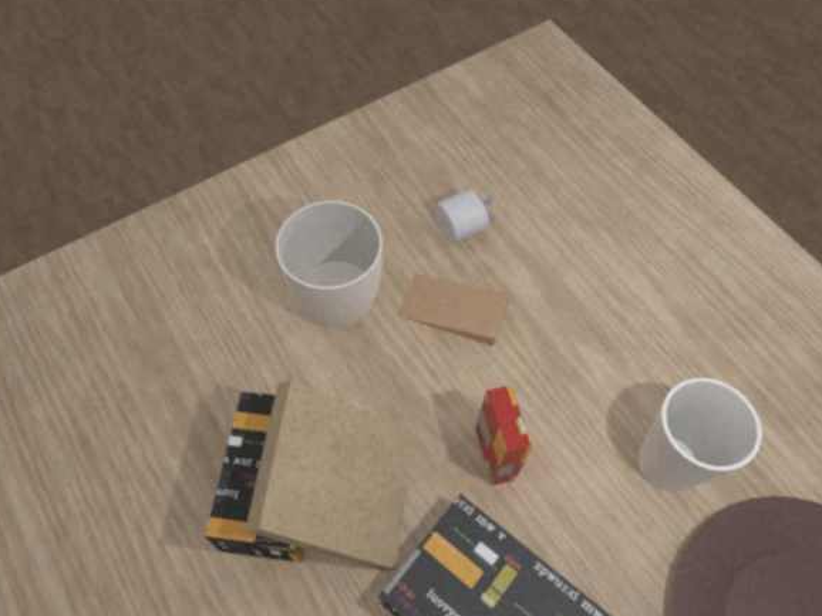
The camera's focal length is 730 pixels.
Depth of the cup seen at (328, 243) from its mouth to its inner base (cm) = 9.1
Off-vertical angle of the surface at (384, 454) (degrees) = 48
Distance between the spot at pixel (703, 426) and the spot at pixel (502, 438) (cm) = 19.5
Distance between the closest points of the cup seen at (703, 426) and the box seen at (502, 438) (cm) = 10.5
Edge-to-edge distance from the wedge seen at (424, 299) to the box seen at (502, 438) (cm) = 8.2
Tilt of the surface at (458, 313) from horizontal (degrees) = 10
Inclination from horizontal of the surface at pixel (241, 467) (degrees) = 0
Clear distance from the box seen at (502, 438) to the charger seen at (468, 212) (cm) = 20.1
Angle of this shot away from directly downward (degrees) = 29
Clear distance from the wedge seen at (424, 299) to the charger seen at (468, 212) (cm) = 4.5
